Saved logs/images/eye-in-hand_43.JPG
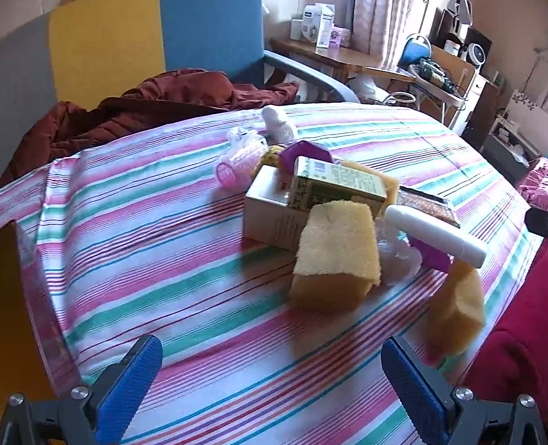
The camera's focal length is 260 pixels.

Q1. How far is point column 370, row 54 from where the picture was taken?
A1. Roughly 1225 millimeters

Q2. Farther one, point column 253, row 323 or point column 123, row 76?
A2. Point column 123, row 76

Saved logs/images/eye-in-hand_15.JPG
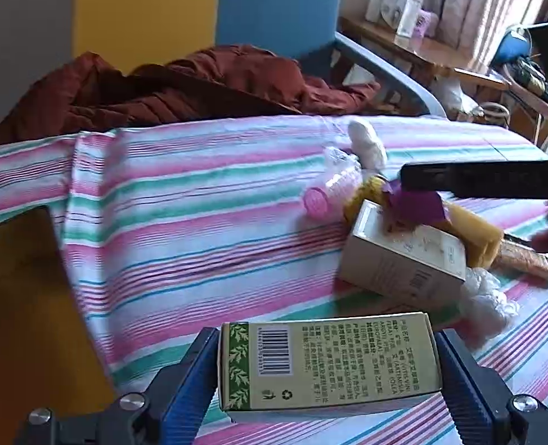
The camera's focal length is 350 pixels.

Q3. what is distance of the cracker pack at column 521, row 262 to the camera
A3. Roughly 312 millimeters

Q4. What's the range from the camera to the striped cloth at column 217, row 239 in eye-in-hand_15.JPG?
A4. Roughly 296 millimeters

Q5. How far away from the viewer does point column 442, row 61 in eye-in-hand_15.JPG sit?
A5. Roughly 941 millimeters

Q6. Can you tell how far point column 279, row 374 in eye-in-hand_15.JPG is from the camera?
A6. Roughly 94 millimeters

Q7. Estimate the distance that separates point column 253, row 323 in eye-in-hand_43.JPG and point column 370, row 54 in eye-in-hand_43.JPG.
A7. Roughly 1593 millimeters

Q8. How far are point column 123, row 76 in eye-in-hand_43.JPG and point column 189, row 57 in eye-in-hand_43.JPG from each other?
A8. Roughly 229 millimeters

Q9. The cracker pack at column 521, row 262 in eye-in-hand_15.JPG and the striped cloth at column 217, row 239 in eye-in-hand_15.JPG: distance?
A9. Roughly 325 millimeters

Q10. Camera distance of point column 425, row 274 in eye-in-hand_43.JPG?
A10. Roughly 241 millimeters

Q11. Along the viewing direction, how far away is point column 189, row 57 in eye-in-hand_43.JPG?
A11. Roughly 743 millimeters

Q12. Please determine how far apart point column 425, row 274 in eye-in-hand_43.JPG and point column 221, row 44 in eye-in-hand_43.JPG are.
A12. Roughly 933 millimeters

